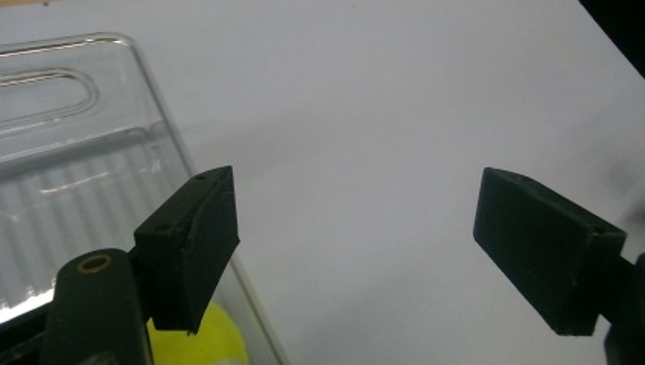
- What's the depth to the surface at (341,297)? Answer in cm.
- 20.6 centimetres
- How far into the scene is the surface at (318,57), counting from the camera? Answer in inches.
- 10.6 inches
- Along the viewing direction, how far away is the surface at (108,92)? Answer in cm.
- 20.6 centimetres
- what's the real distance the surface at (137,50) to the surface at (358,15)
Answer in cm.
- 18.8 centimetres
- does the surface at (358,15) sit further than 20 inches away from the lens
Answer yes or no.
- no
